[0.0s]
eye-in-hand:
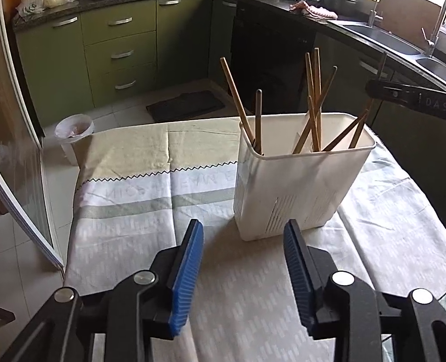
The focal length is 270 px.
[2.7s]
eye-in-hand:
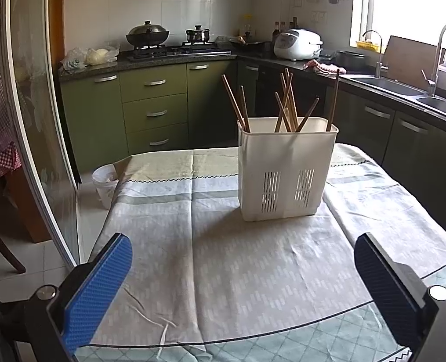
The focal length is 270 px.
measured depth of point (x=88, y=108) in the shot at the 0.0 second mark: 159 centimetres
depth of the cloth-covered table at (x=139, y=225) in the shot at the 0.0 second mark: 36 centimetres
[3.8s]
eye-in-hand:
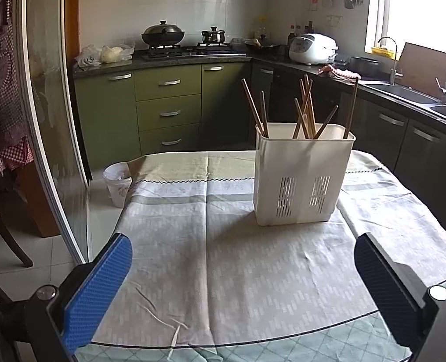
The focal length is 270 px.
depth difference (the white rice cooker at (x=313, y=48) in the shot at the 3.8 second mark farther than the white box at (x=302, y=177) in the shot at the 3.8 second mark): 112 centimetres
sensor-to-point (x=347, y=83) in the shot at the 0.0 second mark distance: 98 centimetres
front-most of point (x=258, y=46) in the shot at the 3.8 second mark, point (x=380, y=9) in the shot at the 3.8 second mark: point (x=380, y=9) in the shot at the 3.8 second mark
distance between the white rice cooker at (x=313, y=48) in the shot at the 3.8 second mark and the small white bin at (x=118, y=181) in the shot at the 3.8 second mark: 146 centimetres
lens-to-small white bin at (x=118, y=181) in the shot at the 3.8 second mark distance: 151 centimetres
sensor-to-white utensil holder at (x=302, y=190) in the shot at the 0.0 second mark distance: 28 centimetres
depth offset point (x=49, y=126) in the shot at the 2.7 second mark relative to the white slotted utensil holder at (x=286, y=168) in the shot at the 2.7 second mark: 77 centimetres
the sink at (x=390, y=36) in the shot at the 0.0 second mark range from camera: 103 centimetres
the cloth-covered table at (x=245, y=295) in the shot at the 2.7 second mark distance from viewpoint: 32 centimetres
